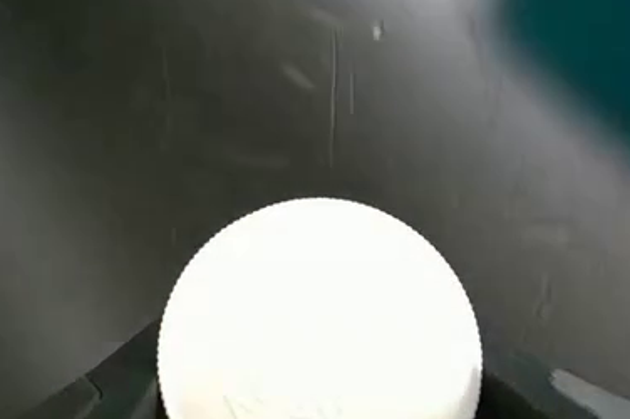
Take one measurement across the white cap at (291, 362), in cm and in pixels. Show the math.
Actual size ≈ 4.4 cm
Edges: (158, 362), (481, 362)
Apparent size = 481 - 158 = 323 px
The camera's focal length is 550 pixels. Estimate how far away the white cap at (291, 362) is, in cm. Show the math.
Distance = focal length · actual size / apparent size = 550 · 4.4 / 323 = 7.5 cm
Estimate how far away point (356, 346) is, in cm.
7.2
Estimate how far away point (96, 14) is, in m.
0.21
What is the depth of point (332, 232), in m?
0.08
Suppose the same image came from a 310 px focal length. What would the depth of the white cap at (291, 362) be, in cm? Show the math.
Distance = focal length · actual size / apparent size = 310 · 4.4 / 323 = 4.2 cm
